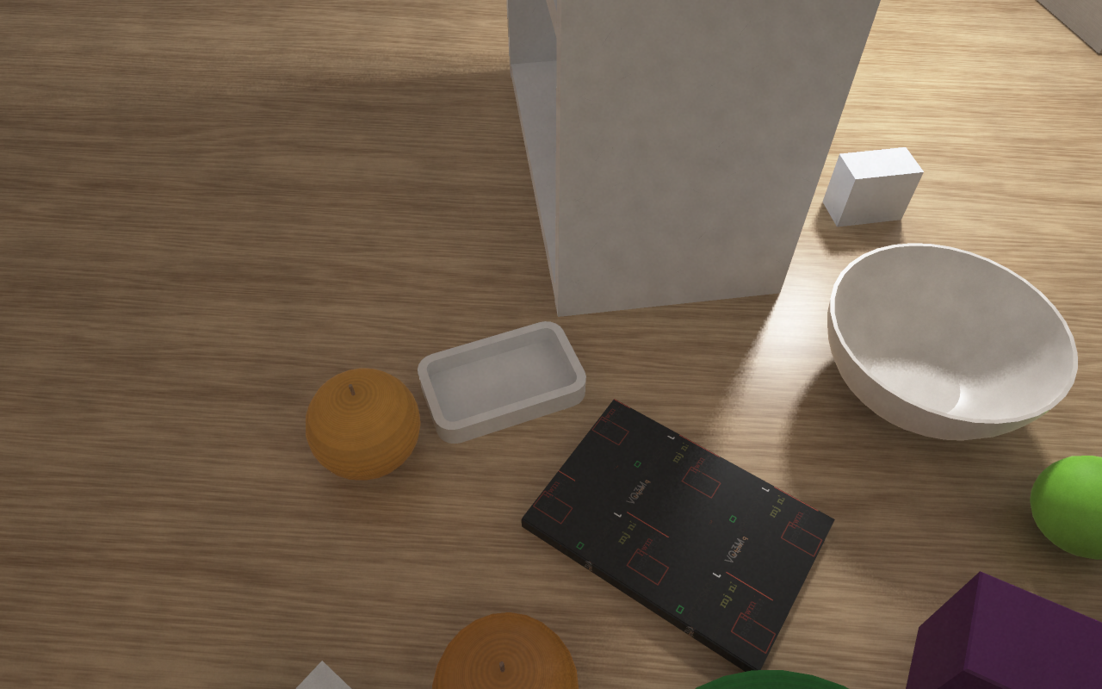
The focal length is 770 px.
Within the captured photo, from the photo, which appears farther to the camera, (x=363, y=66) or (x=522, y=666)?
(x=363, y=66)

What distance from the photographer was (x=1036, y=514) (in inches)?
20.63

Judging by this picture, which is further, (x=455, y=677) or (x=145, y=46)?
(x=145, y=46)

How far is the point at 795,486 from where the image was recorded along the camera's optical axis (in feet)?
1.854

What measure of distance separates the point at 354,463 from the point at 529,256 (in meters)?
0.277

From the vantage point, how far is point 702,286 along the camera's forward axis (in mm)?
664

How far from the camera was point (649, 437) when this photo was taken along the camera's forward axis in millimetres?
577

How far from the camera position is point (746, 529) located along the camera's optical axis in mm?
531

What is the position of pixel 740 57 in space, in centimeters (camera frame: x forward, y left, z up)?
(49.5, -12.3, 18.5)

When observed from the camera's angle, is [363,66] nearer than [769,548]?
No

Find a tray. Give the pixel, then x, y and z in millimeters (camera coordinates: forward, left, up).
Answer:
(501, 381), at (621, 40, -30)

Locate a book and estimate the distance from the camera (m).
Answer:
[682, 532], 0.529 m

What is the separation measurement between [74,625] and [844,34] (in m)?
0.630

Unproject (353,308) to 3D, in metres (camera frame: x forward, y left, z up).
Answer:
(0.675, 0.174, 0.031)

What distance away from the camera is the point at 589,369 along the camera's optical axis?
0.632 m

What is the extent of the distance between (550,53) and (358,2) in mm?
308

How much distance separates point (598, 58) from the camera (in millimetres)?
482

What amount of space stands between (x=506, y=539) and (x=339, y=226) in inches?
14.43

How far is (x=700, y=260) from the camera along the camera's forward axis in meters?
0.639
